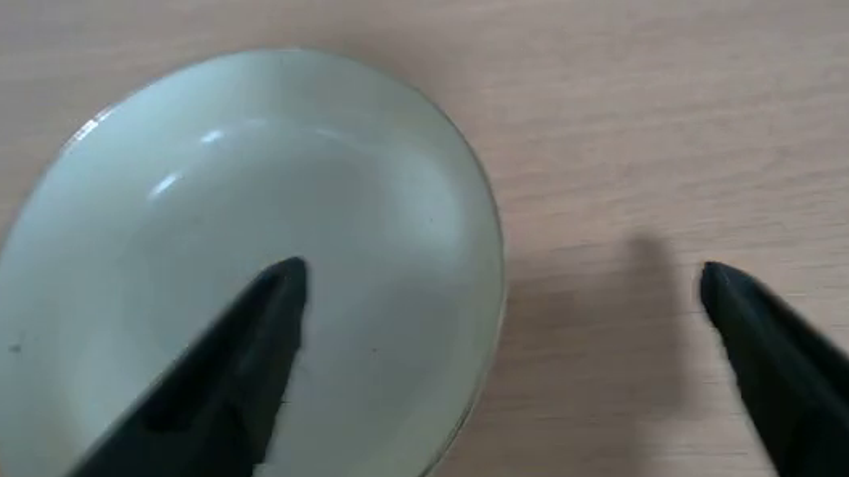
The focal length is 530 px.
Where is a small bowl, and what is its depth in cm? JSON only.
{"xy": [275, 154], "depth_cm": 17.9}
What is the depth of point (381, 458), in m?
0.15
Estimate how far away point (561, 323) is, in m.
0.15
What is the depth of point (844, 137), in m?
0.16
